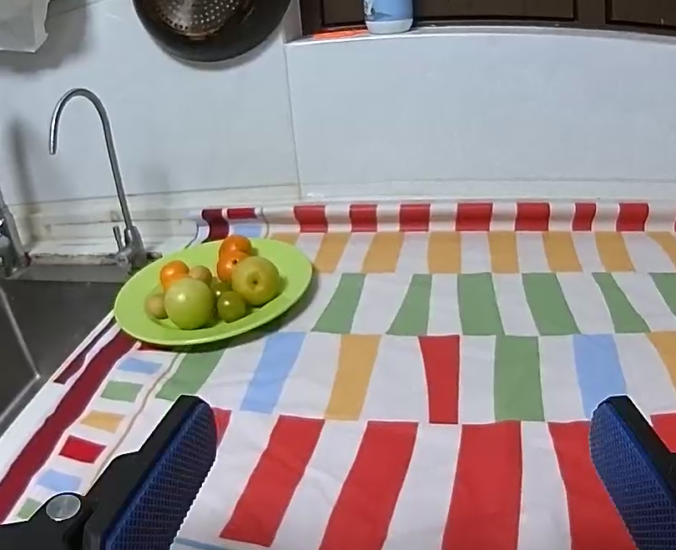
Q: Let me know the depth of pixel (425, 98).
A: 59.4cm.
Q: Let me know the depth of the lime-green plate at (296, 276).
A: 54.4cm.
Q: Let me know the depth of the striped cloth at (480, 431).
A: 34.4cm.
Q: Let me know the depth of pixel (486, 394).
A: 37.7cm.
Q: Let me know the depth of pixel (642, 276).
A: 49.3cm.
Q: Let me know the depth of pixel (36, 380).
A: 46.8cm.
